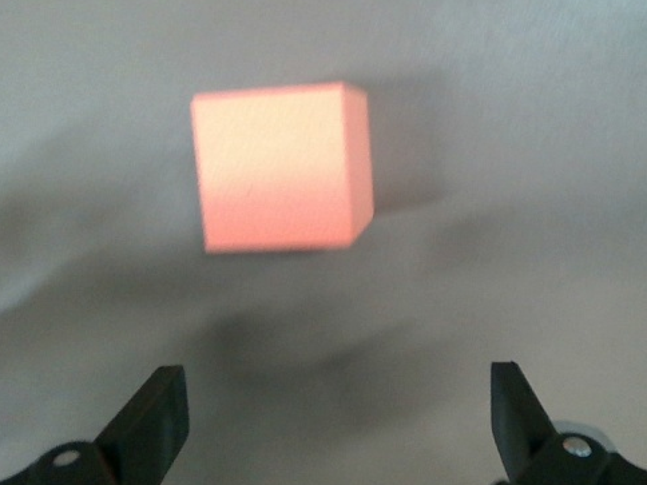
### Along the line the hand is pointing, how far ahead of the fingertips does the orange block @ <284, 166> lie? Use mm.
36mm.

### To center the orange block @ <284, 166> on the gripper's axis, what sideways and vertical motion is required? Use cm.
2.3cm to the left and 6.2cm up.

